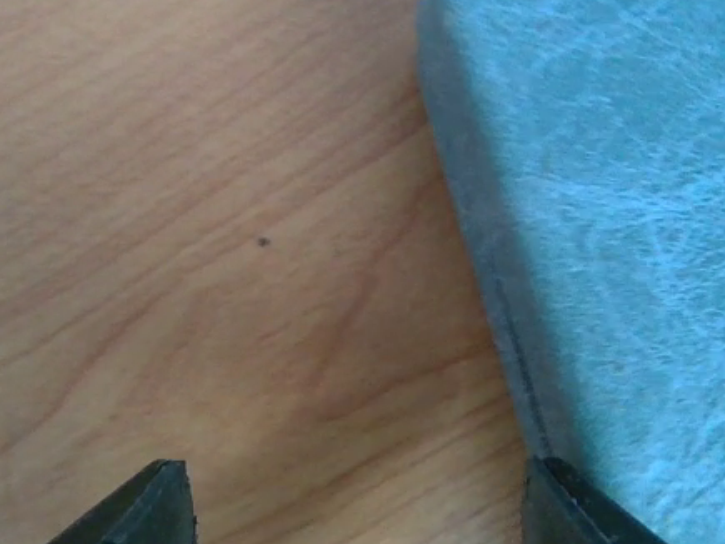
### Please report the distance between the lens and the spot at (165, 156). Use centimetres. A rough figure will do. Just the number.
12

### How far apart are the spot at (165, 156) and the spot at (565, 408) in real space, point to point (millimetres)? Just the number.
79

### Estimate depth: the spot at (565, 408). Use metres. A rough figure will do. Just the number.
0.09

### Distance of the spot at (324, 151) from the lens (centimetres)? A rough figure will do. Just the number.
12

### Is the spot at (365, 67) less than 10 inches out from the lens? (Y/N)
Y

